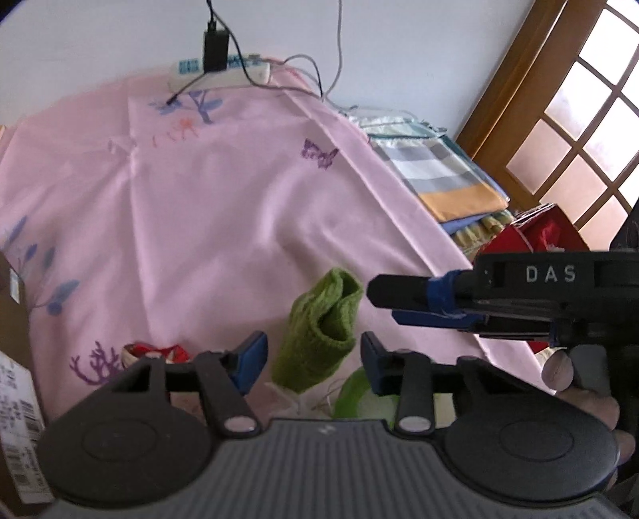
Which is closer to the camera if you compare the point at 319,124 and the point at 143,132?
point at 143,132
How far back from the lens is the point at 164,172 in inches?
10.4
Guess how far the point at 509,395 is from the lens. Use inches.
2.5
What's the depth of the point at 215,239 in this frame in inches?
9.4
So how far is the point at 319,124 from the point at 166,104 in inches?
9.0
What's the camera depth reading for the point at 166,104 in inches?
13.3
For this image, determine the depth of the point at 299,450. Use inches.
2.0
